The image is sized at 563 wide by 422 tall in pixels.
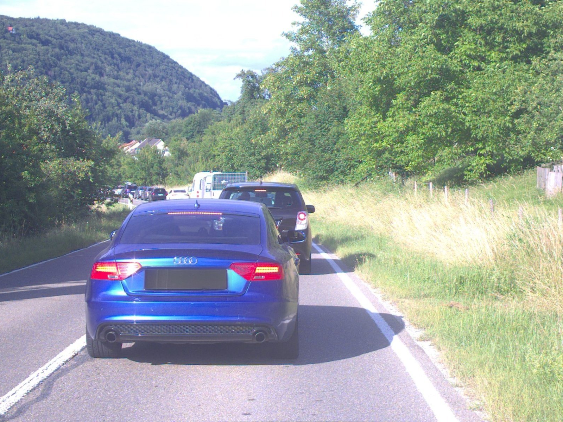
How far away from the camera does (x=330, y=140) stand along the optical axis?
237ft

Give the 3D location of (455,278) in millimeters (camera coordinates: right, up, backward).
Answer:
(2502, -970, -17333)

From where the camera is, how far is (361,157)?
60.6m

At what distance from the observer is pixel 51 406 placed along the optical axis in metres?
8.27

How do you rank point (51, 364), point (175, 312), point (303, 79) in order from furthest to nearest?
point (303, 79), point (51, 364), point (175, 312)

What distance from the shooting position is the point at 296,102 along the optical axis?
257 ft

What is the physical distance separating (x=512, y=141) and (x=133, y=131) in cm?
1857

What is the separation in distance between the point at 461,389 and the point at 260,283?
178cm

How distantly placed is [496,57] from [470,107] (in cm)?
280

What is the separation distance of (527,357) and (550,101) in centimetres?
2908

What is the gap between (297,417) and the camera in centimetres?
805

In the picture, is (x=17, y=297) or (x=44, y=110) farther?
(x=44, y=110)

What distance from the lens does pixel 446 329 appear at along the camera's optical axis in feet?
41.9

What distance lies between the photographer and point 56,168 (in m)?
42.2

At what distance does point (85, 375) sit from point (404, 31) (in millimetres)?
38237

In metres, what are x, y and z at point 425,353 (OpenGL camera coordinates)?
(1.34, -1.32, -11.20)

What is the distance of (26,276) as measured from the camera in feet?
65.7

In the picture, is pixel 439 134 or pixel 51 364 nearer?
pixel 51 364

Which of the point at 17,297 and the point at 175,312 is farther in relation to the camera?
the point at 17,297

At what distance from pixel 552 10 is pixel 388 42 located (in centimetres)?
655

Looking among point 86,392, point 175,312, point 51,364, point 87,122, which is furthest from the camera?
point 87,122

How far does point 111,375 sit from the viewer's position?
9669 millimetres

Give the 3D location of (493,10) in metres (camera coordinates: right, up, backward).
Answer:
(7.89, 7.40, -44.74)
